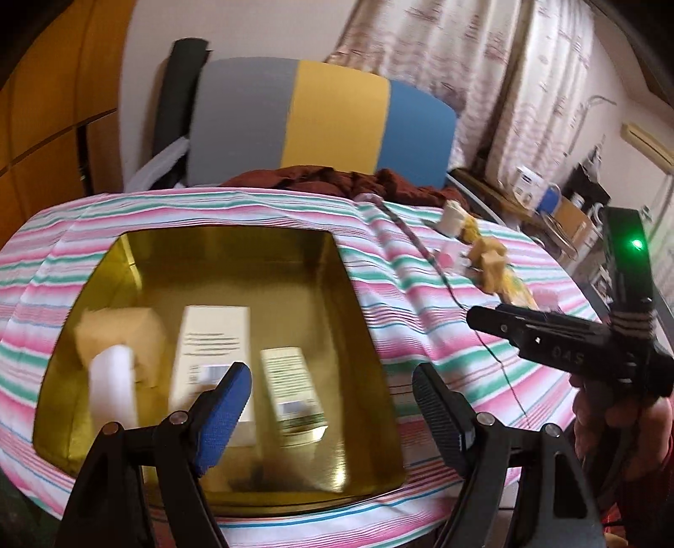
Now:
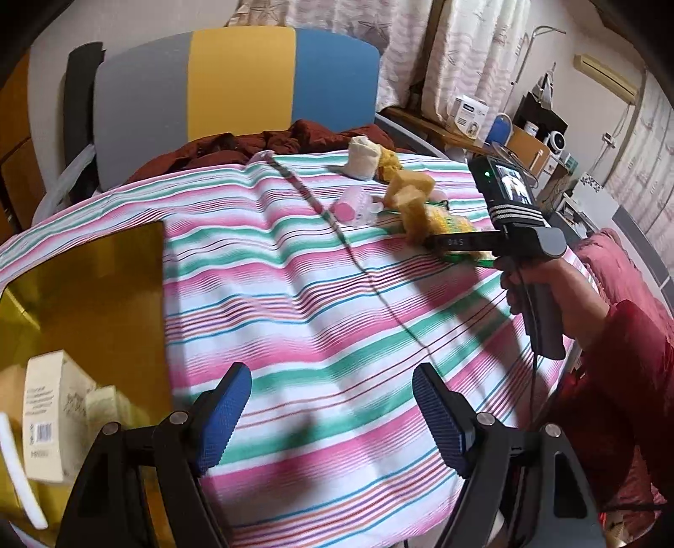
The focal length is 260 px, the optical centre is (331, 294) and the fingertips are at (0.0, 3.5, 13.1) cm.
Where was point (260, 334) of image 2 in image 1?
[403, 333]
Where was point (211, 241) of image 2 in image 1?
[352, 259]
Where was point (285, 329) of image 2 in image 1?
[416, 333]
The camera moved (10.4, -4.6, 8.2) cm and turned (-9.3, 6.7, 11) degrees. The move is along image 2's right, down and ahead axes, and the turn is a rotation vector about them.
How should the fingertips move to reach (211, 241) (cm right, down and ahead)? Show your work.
Match in image 1: (352, 259)
Lens distortion: too large to triangulate
Depth by eye ≈ 25.3 cm
Right of the camera ≈ -12.9 cm
Down from the camera ≈ -5.7 cm
Offset = (right, down, depth) − fingertips = (-12.9, -5.7, 25.3) − (0.0, 3.5, 13.1) = (-12.9, -9.2, 12.2) cm
Between the fingers? no
